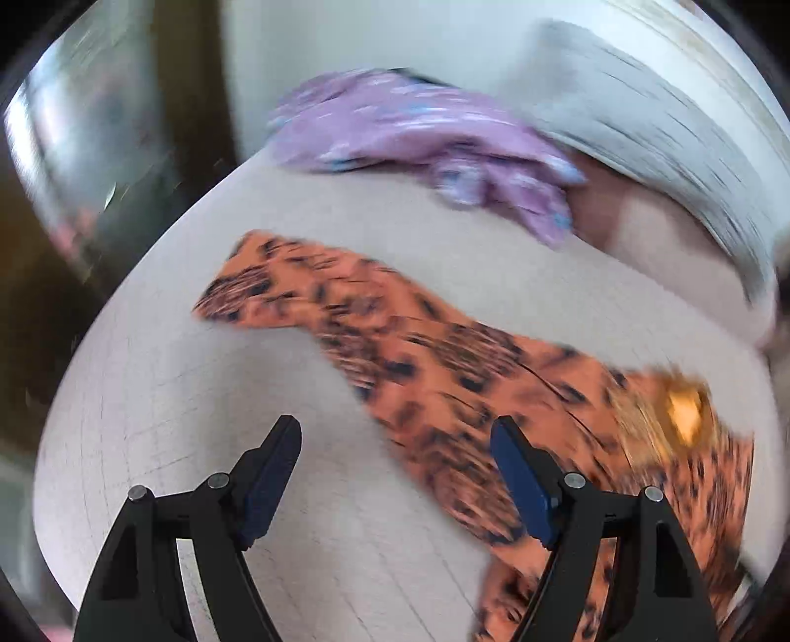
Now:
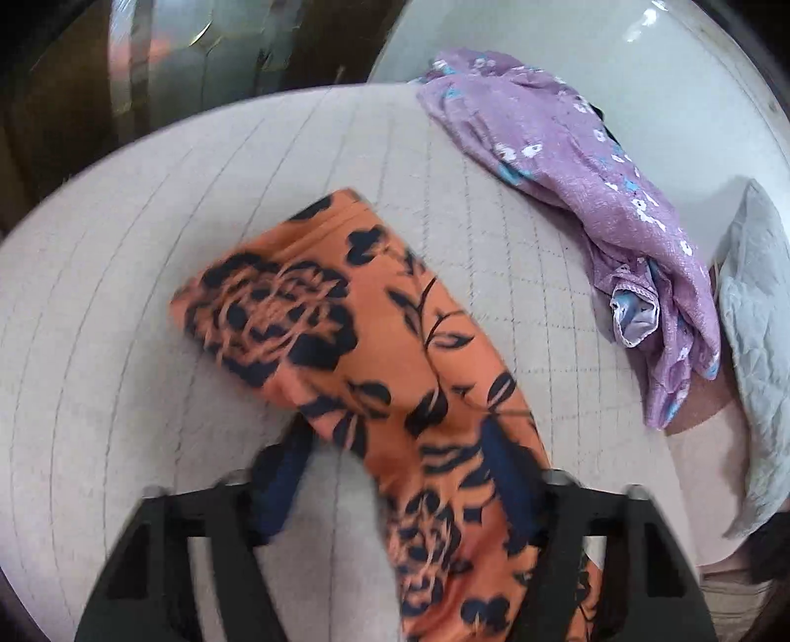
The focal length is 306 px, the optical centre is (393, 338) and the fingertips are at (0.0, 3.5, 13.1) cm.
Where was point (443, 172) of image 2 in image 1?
[298, 192]
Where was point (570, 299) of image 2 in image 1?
[413, 205]
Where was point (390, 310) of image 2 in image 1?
[291, 265]
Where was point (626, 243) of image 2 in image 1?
[430, 148]
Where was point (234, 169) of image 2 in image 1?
[191, 255]
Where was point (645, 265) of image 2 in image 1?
[454, 150]
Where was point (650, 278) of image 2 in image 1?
[463, 154]
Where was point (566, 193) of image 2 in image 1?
[371, 152]
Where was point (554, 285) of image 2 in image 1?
[396, 205]
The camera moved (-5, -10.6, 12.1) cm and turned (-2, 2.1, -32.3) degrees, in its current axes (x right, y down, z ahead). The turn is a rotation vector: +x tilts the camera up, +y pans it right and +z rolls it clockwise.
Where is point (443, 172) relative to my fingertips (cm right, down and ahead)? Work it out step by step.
Match in image 1: (298, 192)
Lens distortion: too large to triangulate
Depth by eye ~ 21.4 cm
Right of the camera ~ 3.9 cm
Down from the camera ~ -13.2 cm
From the fingertips = (right, down, depth) - fingertips = (3.9, -13.2, 21.4) - (0.0, 3.5, 13.1) = (3.9, -16.7, 8.3) cm
Between the fingers? no
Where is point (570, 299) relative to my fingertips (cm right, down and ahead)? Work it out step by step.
Match in image 1: (413, 205)
Lens distortion: too large to triangulate
Depth by eye ~ 22.1 cm
Right of the camera ~ 14.6 cm
Down from the camera ~ -3.2 cm
From the fingertips = (right, down, depth) - fingertips = (14.6, -3.2, 22.1) - (0.0, 3.5, 13.1) = (14.6, -6.7, 9.0) cm
Between the fingers? no
